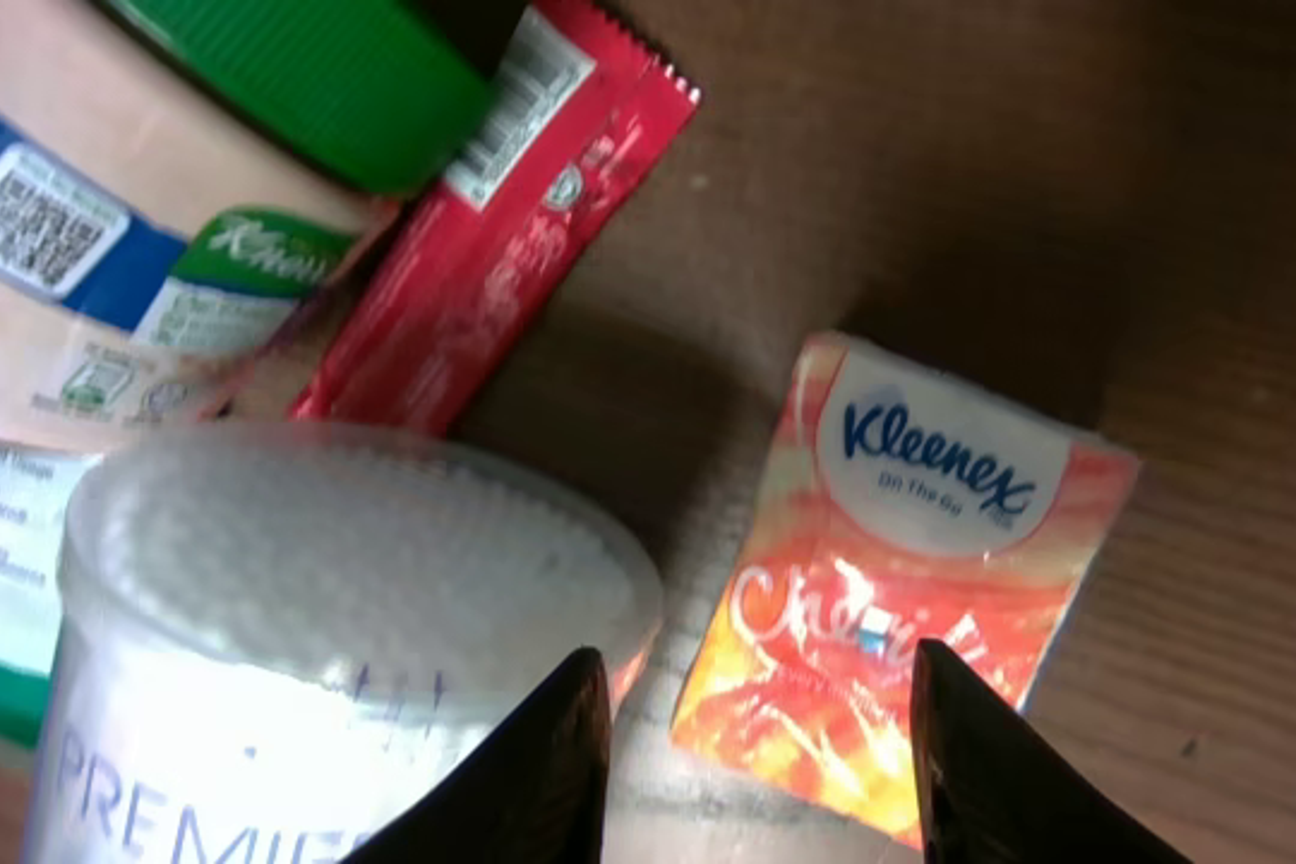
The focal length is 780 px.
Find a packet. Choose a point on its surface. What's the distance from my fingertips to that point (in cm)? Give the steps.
Where the fingertips would meet: at (745, 714), depth ≈ 9.5 cm
Packet: at (937, 507), depth ≈ 11.5 cm
Forward = object depth − fingertip depth = 11.5 − 9.5 = 2.0 cm
Right of the fingertips ≈ 2.8 cm
Down from the fingertips ≈ -2.3 cm
Total distance = √(forward² + right² + down²) = √(2.0² + 2.8² + (-2.3)²) = 4.1 cm
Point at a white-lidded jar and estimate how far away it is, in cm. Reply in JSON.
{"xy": [334, 579], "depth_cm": 10.4}
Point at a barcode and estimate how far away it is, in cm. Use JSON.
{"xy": [543, 70], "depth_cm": 13.5}
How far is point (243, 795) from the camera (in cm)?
8.8
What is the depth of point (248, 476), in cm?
11.5
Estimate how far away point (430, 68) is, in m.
0.107
